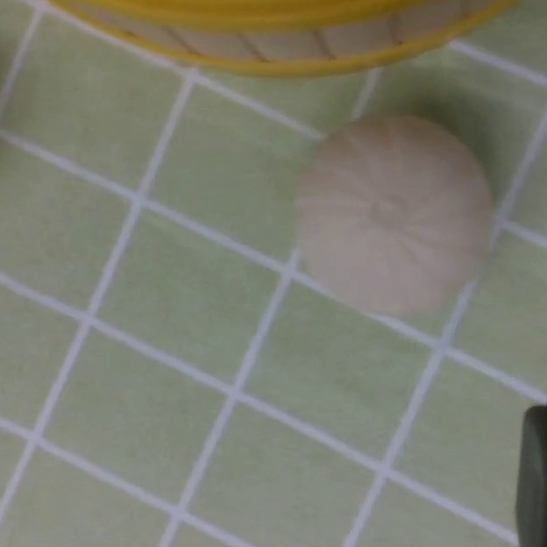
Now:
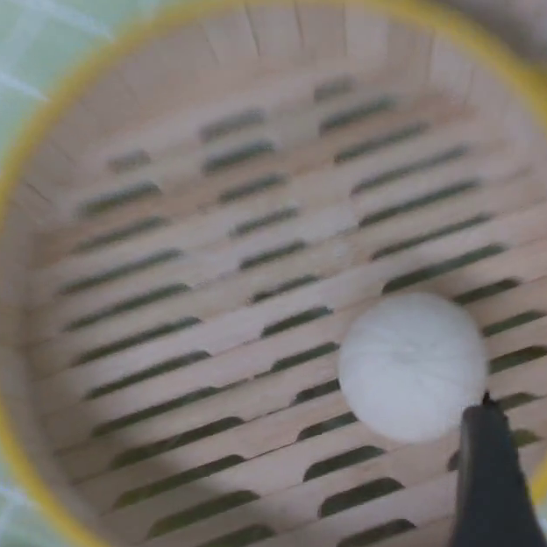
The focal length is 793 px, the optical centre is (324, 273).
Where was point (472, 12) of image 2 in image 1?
out of view
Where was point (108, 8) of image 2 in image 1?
out of view
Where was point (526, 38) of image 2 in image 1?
out of view
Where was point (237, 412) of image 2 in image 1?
out of view
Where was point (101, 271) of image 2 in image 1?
out of view
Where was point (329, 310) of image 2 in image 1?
out of view
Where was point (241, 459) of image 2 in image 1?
out of view
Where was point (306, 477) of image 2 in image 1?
out of view
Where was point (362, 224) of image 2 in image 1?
out of view
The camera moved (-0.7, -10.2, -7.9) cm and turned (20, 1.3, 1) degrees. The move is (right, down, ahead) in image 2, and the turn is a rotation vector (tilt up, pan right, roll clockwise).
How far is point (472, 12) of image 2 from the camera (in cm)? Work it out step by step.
Match in image 1: out of view, so can't triangulate
Depth by eye: about 33.6 cm
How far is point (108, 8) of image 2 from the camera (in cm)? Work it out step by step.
Match in image 1: out of view, so can't triangulate
Depth by eye: about 38.1 cm
